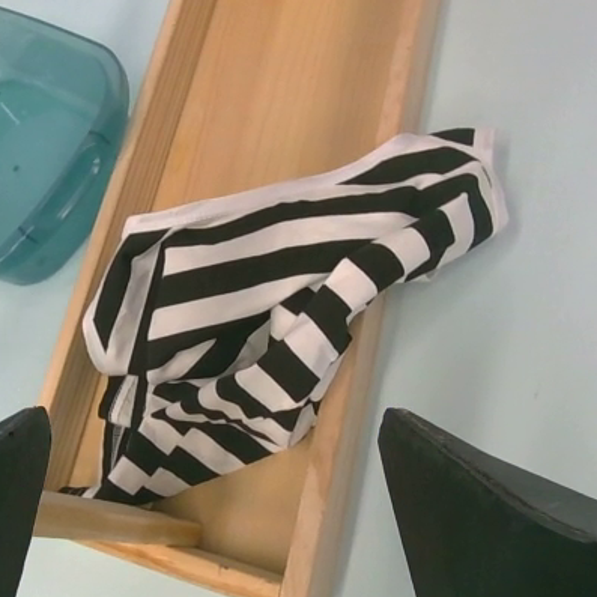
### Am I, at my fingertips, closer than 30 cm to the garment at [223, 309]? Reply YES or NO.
YES

